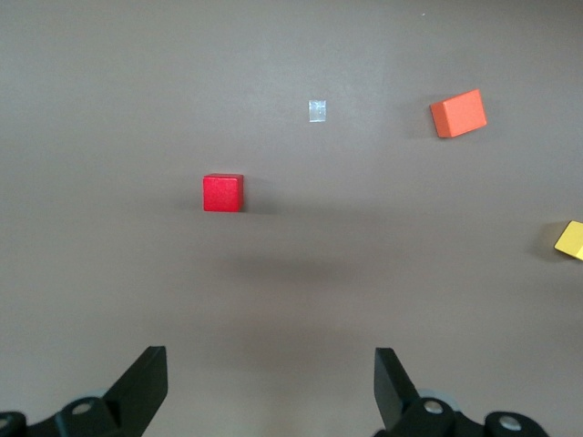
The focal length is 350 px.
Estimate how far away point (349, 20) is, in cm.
49.0
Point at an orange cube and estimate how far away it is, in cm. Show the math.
Position in the image: (458, 113)
Opposite edges: (453, 97), (465, 133)
Span in pixels = sqrt((465 - 453)^2 + (133 - 97)^2) = 38 px
Real span ≈ 5.1 cm
Distance from the camera = focal length * real span / span in pixels = 350 * 5.1 / 38 = 47.0 cm
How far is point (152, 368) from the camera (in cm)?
13.6
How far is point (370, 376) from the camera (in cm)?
61.6
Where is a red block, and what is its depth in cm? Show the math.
Position in the image: (224, 192)
Opposite edges: (223, 174), (223, 211)
Span in pixels = 211 - 174 = 37 px
Real span ≈ 5.3 cm
Distance from the camera = focal length * real span / span in pixels = 350 * 5.3 / 37 = 50.1 cm
